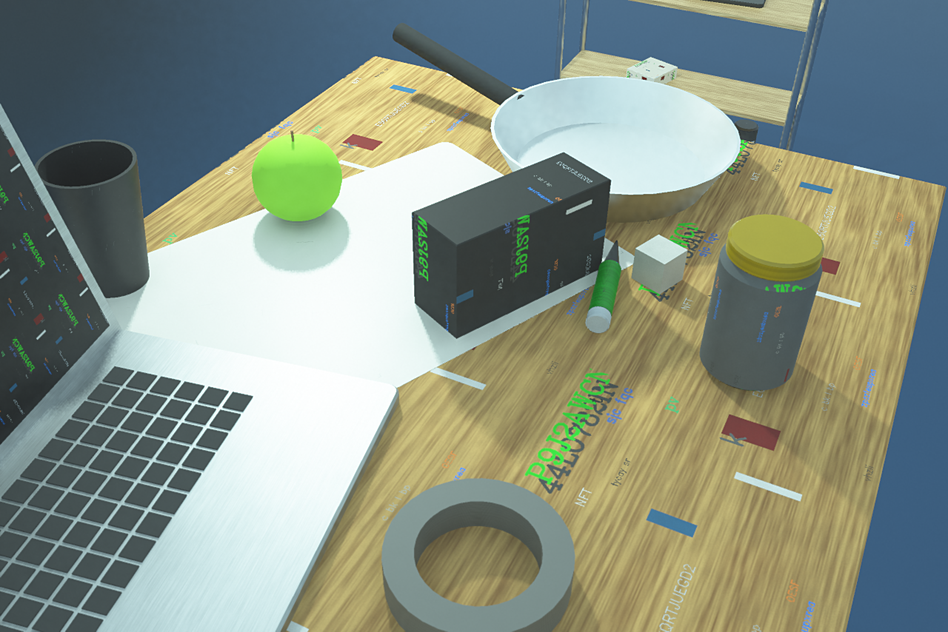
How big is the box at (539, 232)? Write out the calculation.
Physical size ≈ 17.0 cm
Opposite edges: (414, 283), (607, 206)
Size in the image = sqrt((607 - 414)^2 + (283 - 206)^2) = 208 px
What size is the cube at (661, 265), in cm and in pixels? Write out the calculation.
Physical size ≈ 4.7 cm
Opposite edges: (634, 251), (682, 276)
Size in the image = sqrt((682 - 634)^2 + (276 - 251)^2) = 54 px
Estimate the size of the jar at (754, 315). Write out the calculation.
Physical size ≈ 12.8 cm
Opposite edges: (734, 387), (784, 217)
Size in the image = sqrt((784 - 734)^2 + (387 - 217)^2) = 177 px
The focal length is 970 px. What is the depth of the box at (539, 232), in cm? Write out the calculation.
Depth = focal length * physical size / size in the image = 970 * 17.0 / 208 = 79.3 cm
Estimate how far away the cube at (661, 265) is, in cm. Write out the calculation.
Depth = focal length * physical size / size in the image = 970 * 4.7 / 54 = 84.4 cm
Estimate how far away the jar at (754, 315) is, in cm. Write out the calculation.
Depth = focal length * physical size / size in the image = 970 * 12.8 / 177 = 70.1 cm
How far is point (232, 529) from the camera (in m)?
0.59
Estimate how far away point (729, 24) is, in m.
2.92
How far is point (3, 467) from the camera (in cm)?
63.2
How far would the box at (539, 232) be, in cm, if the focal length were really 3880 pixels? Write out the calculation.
Depth = focal length * physical size / size in the image = 3880 * 17.0 / 208 = 317.1 cm
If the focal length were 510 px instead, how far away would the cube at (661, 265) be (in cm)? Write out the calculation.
Depth = focal length * physical size / size in the image = 510 * 4.7 / 54 = 44.4 cm
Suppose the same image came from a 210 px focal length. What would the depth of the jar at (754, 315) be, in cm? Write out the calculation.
Depth = focal length * physical size / size in the image = 210 * 12.8 / 177 = 15.2 cm
